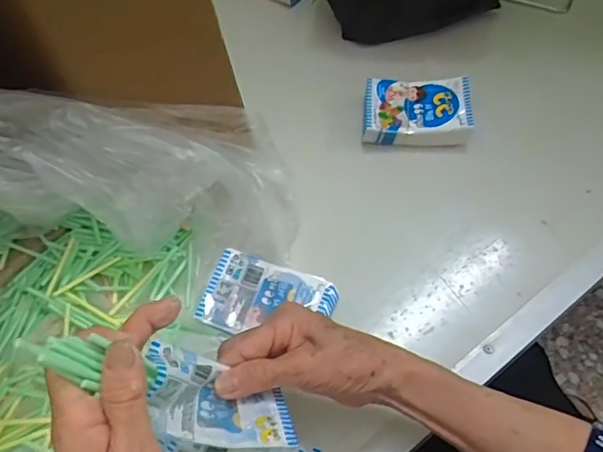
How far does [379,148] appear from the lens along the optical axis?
55.8 centimetres

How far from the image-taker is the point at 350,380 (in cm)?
34.0

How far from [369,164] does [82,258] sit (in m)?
0.301

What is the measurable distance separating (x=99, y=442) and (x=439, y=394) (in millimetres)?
209

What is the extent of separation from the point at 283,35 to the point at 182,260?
13.57 inches

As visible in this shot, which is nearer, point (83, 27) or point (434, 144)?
point (83, 27)

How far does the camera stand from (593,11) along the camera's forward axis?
0.601 metres

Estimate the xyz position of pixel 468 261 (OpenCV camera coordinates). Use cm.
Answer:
(15.1, 3.2, 47.8)

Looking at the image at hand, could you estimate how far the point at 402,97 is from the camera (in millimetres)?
545

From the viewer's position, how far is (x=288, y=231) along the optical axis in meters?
0.497

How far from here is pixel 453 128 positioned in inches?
20.24

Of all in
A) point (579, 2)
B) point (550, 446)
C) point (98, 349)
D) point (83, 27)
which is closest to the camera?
point (98, 349)

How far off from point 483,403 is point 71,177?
0.339m

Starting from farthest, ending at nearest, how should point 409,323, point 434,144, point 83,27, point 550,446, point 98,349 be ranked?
point 434,144 → point 409,323 → point 83,27 → point 550,446 → point 98,349

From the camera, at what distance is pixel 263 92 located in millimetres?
749

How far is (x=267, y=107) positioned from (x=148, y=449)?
1.848 feet

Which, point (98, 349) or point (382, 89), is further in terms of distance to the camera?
point (382, 89)

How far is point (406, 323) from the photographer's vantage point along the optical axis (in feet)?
1.488

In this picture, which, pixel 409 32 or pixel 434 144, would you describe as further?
pixel 409 32

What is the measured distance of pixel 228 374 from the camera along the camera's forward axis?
0.339m

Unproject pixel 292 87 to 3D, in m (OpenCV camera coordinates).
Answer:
(-0.012, -0.183, 0.710)

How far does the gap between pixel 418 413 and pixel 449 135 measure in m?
0.278

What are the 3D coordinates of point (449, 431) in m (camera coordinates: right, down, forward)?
(0.098, 0.136, 0.350)
